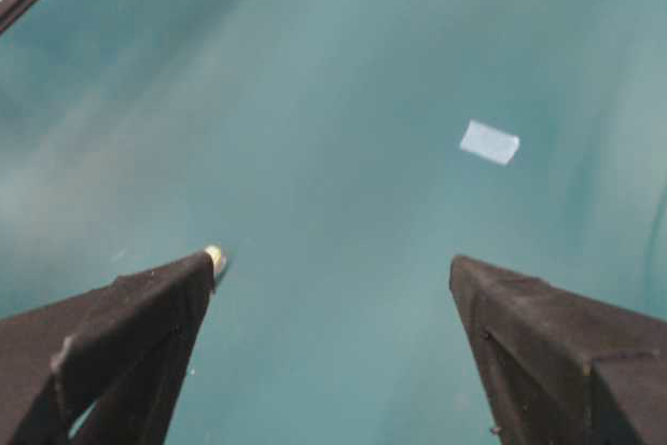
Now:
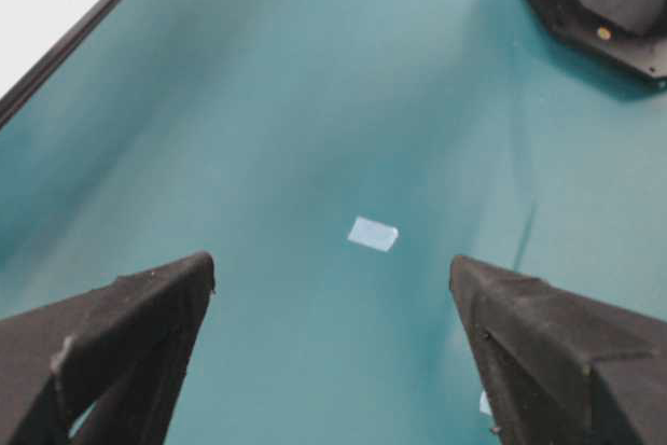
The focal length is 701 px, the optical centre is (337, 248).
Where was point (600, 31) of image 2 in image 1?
out of view
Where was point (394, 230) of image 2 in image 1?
[515, 138]
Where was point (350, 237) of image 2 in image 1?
[463, 144]
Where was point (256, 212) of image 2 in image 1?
[351, 109]
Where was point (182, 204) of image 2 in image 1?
[263, 93]
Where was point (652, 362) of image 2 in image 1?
on the gripper
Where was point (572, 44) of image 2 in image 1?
out of view
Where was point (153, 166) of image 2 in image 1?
[229, 46]
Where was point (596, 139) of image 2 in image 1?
out of view
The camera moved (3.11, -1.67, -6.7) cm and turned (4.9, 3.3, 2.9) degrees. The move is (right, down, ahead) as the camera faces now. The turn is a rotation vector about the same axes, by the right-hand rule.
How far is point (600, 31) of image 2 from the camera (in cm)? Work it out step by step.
Same point in image 1: out of view, so can't triangulate
Estimated depth ≈ 55.0 cm
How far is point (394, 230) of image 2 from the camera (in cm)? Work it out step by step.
Same point in image 1: (515, 138)
Lens distortion: small
Corrected for the turn = (515, 138) rotated by (-4.9, -3.3, -2.9) degrees = (467, 192)
Parallax in x = 467 − 394 = 73 px
Pixels from centre = 467 − 337 = 130 px
Depth = (focal length × move right − pixels from centre × move ahead) / parallax = (701 × 3.11 − 130 × (-6.7)) / 73 = (2180.11 − (-871)) / 73 = 3051.11 / 73 = 41.8 cm
